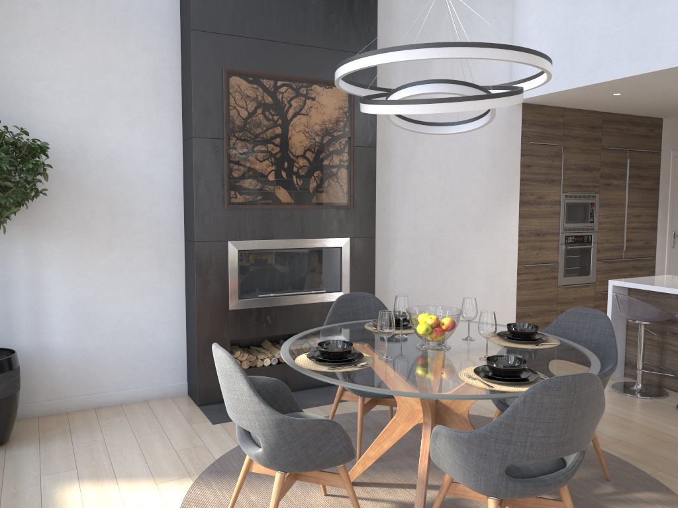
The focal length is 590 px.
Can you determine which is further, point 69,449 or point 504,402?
point 69,449

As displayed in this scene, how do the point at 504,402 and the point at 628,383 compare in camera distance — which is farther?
the point at 628,383

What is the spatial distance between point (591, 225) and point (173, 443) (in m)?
5.03

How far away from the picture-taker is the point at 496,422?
204cm

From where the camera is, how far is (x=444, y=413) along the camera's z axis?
2878mm

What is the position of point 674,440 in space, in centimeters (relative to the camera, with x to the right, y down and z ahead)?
(211, 118, 369)

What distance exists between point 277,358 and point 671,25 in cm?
390

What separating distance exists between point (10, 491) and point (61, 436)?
71cm

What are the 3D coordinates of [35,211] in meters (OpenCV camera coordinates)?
(-2.06, -0.29, 3.98)

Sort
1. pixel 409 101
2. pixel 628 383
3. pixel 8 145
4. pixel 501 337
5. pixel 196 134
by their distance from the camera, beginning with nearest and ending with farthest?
pixel 409 101
pixel 501 337
pixel 8 145
pixel 196 134
pixel 628 383

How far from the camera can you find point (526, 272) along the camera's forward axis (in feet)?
20.1

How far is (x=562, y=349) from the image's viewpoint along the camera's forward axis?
9.39 feet

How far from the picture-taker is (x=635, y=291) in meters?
4.93

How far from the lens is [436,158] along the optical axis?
5478 mm

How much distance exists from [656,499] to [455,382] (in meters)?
1.47

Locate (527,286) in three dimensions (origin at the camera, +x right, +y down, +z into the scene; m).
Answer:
(1.97, 0.34, 6.14)

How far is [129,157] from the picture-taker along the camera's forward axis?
13.9ft

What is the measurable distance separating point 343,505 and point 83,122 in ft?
10.0

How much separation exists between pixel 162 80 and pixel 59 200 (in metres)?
1.13

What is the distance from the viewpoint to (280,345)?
474 cm

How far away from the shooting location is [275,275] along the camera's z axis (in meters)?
4.49

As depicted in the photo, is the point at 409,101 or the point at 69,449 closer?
the point at 409,101

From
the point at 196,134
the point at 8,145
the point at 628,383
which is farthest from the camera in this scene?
the point at 628,383
